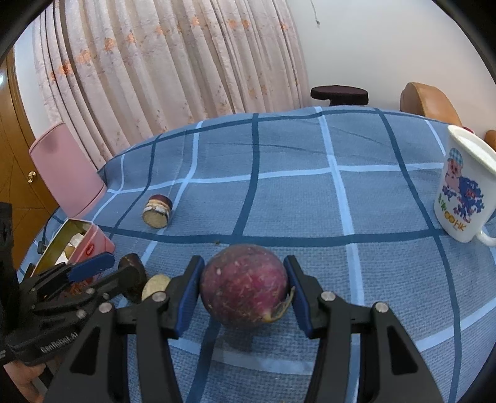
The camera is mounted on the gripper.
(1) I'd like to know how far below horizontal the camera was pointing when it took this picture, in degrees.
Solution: 39°
